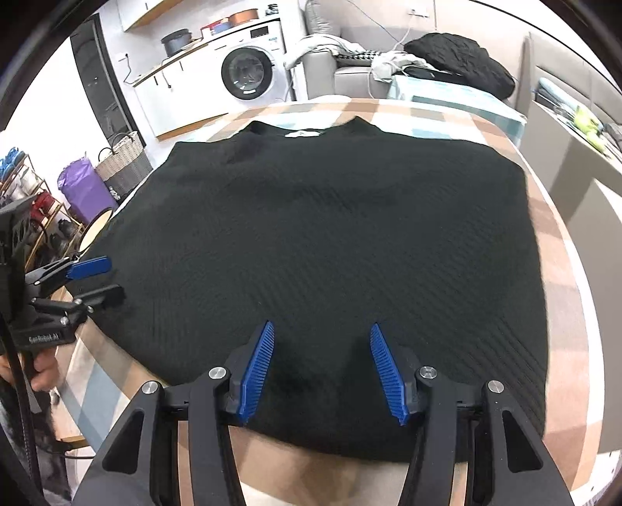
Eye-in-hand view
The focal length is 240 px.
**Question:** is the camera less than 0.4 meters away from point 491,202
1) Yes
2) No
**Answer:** 1)

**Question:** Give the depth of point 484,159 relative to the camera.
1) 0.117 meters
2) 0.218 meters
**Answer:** 2)

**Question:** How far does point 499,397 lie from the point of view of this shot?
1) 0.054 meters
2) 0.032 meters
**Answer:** 1)

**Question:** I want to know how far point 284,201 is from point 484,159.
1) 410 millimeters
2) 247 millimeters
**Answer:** 2)

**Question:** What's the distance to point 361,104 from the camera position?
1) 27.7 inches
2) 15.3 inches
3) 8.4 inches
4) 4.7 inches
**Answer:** 2)

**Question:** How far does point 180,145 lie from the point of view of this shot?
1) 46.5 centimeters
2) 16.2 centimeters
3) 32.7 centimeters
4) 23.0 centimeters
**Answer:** 3)

